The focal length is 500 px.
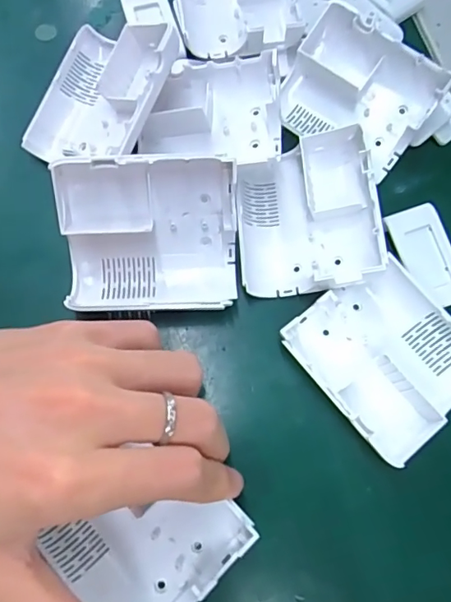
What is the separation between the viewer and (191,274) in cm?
24.0

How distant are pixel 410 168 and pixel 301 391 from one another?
140 mm

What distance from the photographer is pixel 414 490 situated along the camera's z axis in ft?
0.776

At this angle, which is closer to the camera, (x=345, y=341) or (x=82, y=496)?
(x=82, y=496)

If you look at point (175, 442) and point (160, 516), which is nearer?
point (175, 442)

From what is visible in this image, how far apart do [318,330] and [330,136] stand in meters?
0.099

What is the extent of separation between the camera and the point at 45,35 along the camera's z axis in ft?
0.983

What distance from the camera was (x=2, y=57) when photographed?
29.4 centimetres

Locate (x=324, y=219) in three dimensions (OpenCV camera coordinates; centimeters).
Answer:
(5.1, -4.2, 25.6)

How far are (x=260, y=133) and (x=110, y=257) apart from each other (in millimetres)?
102

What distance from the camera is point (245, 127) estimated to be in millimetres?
268

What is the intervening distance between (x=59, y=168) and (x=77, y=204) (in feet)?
0.065

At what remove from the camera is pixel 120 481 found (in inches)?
6.34

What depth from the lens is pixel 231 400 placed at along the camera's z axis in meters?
0.243

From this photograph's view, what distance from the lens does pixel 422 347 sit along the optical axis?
0.249m

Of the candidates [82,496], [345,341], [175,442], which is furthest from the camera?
[345,341]

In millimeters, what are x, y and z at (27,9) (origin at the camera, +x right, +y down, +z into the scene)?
(-122, -180, 307)

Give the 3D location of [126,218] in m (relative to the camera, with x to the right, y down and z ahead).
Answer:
(-0.047, -0.039, 0.235)

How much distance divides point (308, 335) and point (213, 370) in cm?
5.0

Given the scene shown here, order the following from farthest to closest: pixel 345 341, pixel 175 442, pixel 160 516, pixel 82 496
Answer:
pixel 345 341
pixel 160 516
pixel 175 442
pixel 82 496

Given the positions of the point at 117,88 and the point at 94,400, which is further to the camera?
the point at 117,88

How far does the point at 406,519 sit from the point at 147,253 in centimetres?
17.4

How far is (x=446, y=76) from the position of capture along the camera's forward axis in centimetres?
25.8
